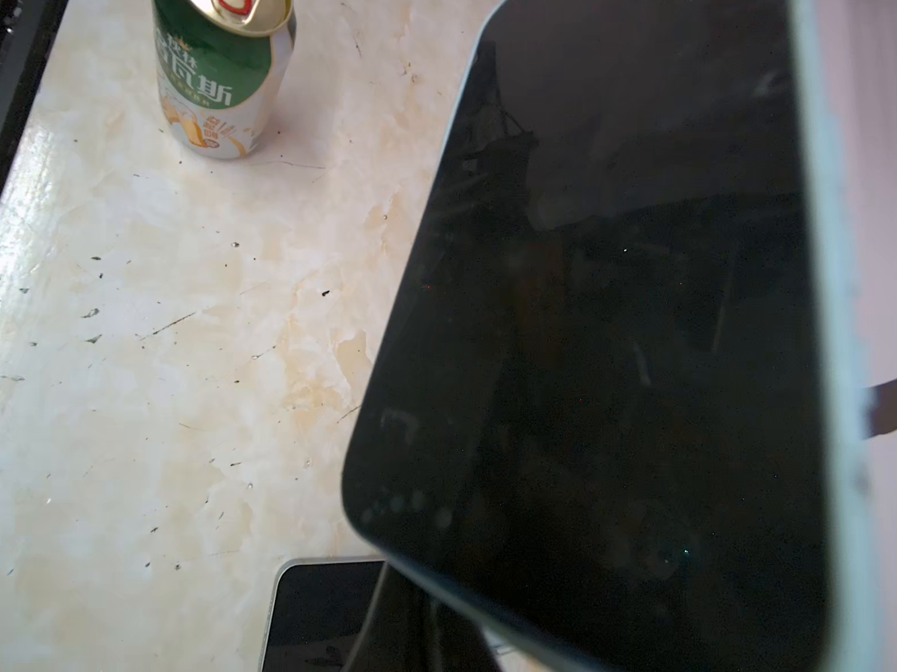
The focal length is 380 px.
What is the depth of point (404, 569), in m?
0.07
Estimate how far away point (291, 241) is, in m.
0.29
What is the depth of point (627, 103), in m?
0.07
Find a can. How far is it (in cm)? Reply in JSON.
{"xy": [224, 30], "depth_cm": 17.6}
